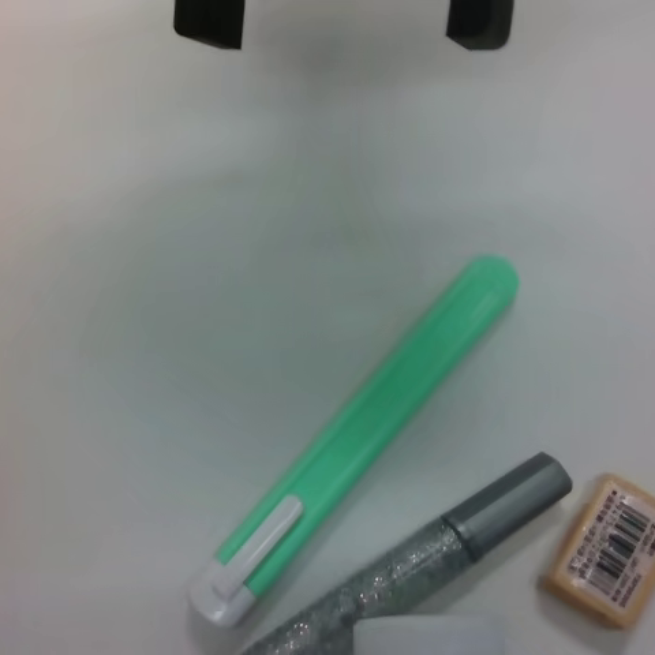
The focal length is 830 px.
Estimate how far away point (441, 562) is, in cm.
20.9
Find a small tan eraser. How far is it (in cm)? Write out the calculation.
Position in the image: (612, 549)
Endpoints: (583, 610), (649, 495)
Span in pixels = √((649 - 583)² + (610 - 495)²) = 133 px
Real span ≈ 3.2 cm
Depth = focal length × real span / span in pixels = 830 × 3.2 / 133 = 20.0 cm
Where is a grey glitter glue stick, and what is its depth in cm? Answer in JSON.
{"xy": [419, 580], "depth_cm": 20.8}
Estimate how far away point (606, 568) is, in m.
0.199
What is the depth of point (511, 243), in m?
0.253
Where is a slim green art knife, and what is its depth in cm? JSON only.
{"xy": [366, 445], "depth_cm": 22.5}
